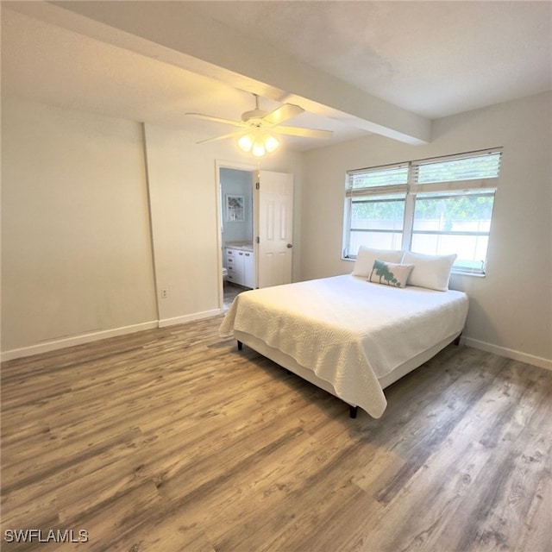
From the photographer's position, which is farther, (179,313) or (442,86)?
(179,313)

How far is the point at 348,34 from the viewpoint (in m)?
1.71

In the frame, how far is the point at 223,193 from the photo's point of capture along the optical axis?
5.94 m

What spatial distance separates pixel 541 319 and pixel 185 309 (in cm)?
392

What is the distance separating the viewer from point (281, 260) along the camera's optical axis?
4660 mm

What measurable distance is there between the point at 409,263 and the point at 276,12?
2.69 metres

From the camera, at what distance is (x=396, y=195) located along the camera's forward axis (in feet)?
12.0

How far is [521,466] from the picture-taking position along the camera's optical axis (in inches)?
63.6

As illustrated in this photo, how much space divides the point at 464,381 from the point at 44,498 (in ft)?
9.86

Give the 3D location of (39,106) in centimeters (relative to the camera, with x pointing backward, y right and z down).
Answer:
(-267, -224, -160)

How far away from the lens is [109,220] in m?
3.18

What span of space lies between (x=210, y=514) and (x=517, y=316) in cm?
317

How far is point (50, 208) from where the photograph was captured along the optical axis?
9.34ft

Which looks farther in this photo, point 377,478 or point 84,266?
point 84,266

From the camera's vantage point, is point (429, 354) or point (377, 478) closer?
point (377, 478)

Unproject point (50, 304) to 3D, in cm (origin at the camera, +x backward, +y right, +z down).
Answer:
(-295, -235, 30)

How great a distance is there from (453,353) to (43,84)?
453cm

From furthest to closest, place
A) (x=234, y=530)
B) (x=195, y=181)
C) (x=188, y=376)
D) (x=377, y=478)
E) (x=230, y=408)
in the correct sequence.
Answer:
(x=195, y=181), (x=188, y=376), (x=230, y=408), (x=377, y=478), (x=234, y=530)

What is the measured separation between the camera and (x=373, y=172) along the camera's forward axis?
3840 mm

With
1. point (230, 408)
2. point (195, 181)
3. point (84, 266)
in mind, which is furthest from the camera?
point (195, 181)

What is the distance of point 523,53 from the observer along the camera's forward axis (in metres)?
1.90

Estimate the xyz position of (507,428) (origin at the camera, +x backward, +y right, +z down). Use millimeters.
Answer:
(-1908, 1562, 1027)

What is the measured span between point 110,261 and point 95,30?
239 centimetres
